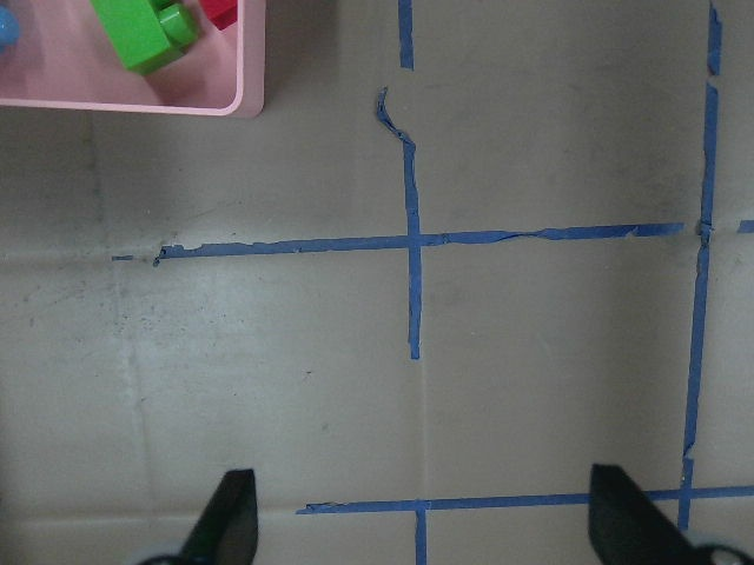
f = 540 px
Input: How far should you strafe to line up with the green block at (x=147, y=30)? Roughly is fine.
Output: About 18 cm left.
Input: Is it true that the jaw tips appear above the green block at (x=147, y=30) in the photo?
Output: No.
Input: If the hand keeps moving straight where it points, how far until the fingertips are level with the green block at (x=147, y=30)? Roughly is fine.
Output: 24 cm more.
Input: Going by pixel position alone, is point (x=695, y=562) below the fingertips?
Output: Yes.
